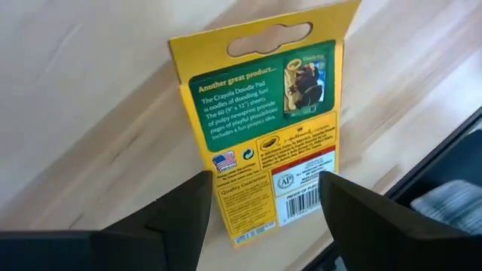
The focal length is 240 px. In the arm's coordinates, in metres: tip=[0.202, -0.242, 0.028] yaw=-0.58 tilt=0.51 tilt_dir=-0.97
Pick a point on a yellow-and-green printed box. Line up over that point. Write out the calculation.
Yellow-and-green printed box: pixel (259, 129)
Spot straight below the gripper: (257, 170)
Gap right in the picture ≈ 0.001 m
Gap up in the picture ≈ 0.021 m
Picture right, in the arm's axes = (cos(yaw), sin(yaw)) = (cos(-0.58), sin(-0.58)) = (0.836, -0.548)
Picture up, in the arm's axes = (-sin(yaw), cos(yaw)) = (0.548, 0.836)
Move = gap right × picture right + gap up × picture up = 0.001 × (0.836, -0.548) + 0.021 × (0.548, 0.836) = (0.012, 0.017) m
Goal = tip + move = (0.202, -0.242) + (0.012, 0.017) = (0.214, -0.225) m
Distance to move = √(0.012² + 0.017²) = 0.021 m
Lined up to begin with (within 0.02 m)? 0.021 ≥ 0.02, so no
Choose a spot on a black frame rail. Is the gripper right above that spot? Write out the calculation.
Black frame rail: pixel (430, 160)
Spot straight below the gripper: (257, 170)
Gap right in the picture ≈ 0.167 m
Gap up in the picture ≈ -0.049 m, ignoring height (the point only appears above the landing spot because of the viewpoint)
Picture right, in the arm's axes = (cos(yaw), sin(yaw)) = (cos(-0.58), sin(-0.58)) = (0.836, -0.548)
Picture up, in the arm's axes = (-sin(yaw), cos(yaw)) = (0.548, 0.836)
Move = gap right × picture right + gap up × picture up = 0.167 × (0.836, -0.548) + (-0.049) × (0.548, 0.836) = (0.113, -0.132) m
Goal = tip + move = (0.202, -0.242) + (0.113, -0.132) = (0.315, -0.374) m
Distance to move = √(0.113² + (-0.132)²) = 0.174 m
Lined up (within 0.02 m)? 0.174 ≥ 0.02, so no
